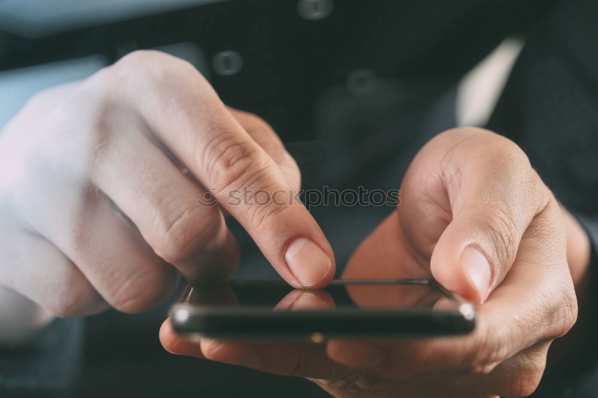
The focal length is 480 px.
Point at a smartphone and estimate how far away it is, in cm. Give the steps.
Location: (320, 310)
Endpoints: (169, 315), (473, 310)
Size in the image = sqrt((473 - 169)^2 + (315 - 310)^2) = 304 px
Physical size: about 7.2 cm
Distance = focal length * physical size / size in the image = 480 * 7.2 / 304 = 11.4 cm
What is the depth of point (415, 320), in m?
0.112
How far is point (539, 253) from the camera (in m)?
0.161
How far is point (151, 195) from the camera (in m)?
0.169
